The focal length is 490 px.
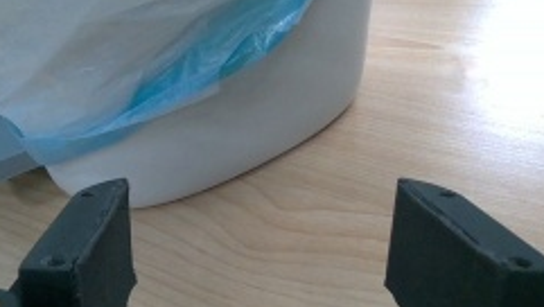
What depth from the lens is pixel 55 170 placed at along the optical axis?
7.74 inches

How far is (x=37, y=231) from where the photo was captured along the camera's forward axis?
20.6 centimetres

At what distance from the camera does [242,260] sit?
0.622 feet

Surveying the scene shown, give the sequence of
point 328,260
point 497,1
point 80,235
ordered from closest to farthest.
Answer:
point 80,235 → point 328,260 → point 497,1

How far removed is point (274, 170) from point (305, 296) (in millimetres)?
71

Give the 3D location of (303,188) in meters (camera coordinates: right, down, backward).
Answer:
(0.013, 0.016, -0.220)

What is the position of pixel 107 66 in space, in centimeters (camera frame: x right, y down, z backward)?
(-5.4, -2.9, -15.9)

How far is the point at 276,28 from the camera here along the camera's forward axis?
0.550 feet

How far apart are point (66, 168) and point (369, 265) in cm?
12.5

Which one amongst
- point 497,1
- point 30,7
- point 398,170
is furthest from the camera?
point 497,1

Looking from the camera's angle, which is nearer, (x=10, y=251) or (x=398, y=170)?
(x=10, y=251)

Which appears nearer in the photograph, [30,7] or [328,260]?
[30,7]

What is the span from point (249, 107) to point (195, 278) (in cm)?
7.2

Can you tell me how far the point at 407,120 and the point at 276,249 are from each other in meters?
0.105

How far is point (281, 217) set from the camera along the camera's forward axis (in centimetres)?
20.7

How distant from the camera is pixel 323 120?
245 mm

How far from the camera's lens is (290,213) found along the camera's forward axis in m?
0.209

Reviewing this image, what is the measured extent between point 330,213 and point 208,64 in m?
0.082

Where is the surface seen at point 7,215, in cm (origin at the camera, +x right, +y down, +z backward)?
(-12.3, 2.9, -21.5)

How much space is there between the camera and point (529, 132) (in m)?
0.244

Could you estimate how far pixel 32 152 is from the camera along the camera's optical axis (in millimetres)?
183

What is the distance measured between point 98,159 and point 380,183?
0.394 feet

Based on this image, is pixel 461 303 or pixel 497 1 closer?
pixel 461 303
